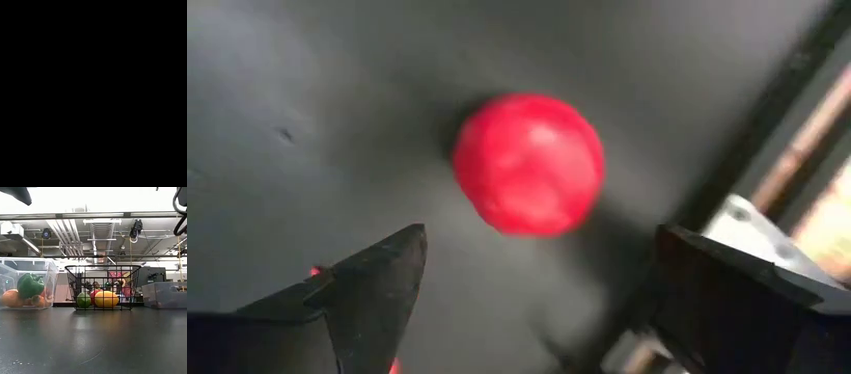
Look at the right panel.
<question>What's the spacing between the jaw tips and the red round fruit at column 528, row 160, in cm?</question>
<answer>4.6 centimetres</answer>
